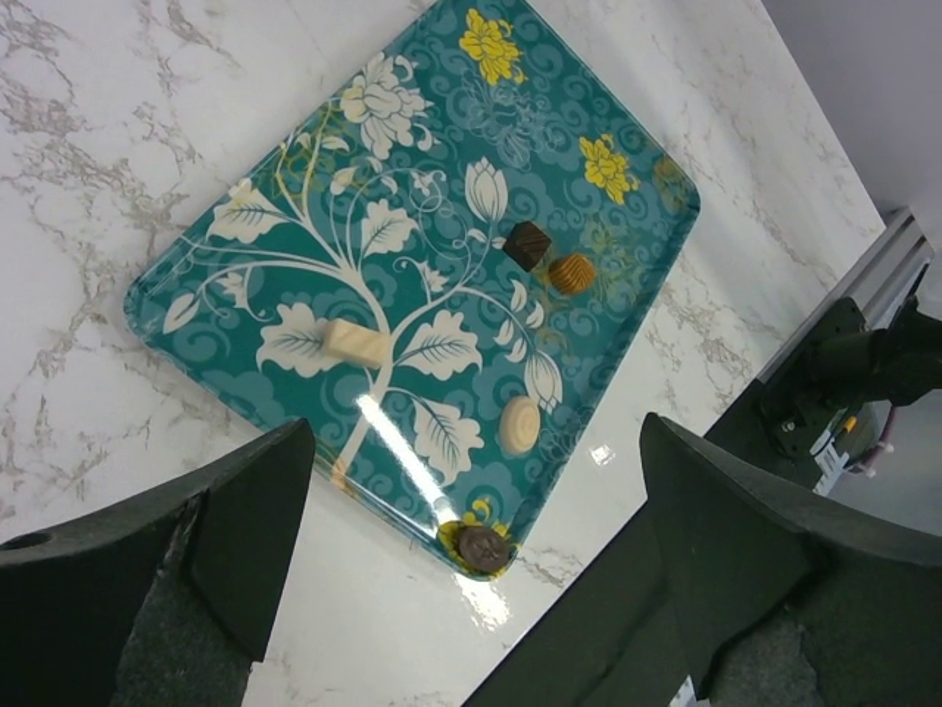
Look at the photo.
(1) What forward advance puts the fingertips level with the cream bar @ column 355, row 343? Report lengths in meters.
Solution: 0.137 meters
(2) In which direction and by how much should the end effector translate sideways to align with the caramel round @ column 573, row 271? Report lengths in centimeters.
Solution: 6.9 centimeters right
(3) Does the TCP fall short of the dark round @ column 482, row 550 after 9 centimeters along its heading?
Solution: no
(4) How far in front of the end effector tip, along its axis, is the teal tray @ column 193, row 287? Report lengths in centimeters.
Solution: 14.8 centimeters
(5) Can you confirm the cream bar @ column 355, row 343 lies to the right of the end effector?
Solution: no
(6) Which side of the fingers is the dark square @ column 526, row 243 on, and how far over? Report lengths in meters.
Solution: 0.035 meters right
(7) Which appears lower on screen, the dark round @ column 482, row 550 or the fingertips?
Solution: the dark round @ column 482, row 550
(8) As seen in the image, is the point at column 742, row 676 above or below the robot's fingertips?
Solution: below
